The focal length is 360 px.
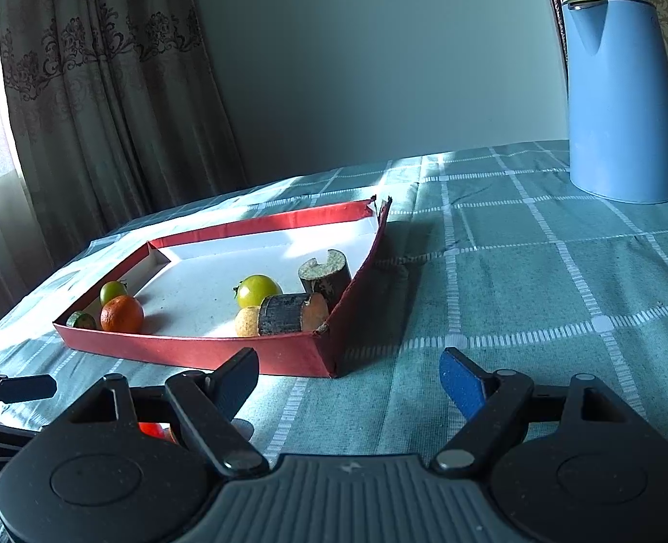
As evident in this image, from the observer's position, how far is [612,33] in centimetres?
21.5

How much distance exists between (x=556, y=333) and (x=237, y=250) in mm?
332

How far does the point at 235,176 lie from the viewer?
1.43 meters

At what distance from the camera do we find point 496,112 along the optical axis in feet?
2.94

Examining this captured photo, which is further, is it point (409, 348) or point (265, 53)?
point (265, 53)

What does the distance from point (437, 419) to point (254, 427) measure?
97 mm

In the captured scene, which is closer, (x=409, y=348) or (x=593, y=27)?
(x=409, y=348)

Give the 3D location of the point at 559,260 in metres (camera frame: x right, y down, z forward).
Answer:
(0.168, -0.008, 0.232)

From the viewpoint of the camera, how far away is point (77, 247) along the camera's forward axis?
0.94 meters

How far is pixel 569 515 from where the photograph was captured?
36 mm

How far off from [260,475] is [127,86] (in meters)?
1.26

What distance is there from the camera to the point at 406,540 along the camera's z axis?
0.04m

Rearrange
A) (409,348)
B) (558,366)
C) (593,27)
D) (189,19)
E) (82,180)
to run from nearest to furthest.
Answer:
1. (558,366)
2. (409,348)
3. (593,27)
4. (82,180)
5. (189,19)

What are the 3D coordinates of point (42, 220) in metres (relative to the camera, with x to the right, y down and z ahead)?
(-0.836, -0.139, 0.778)

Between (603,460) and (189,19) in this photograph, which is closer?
(603,460)

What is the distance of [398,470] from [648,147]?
1.303 ft

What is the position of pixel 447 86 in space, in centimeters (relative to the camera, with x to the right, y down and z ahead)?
(32.9, -54.2, 92.7)

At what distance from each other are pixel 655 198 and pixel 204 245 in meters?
0.52

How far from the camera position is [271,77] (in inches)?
45.89

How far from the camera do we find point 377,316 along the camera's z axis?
24.1 centimetres

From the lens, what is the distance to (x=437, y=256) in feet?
0.94

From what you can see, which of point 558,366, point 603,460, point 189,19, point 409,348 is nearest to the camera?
point 603,460

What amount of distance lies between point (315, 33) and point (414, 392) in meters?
1.20
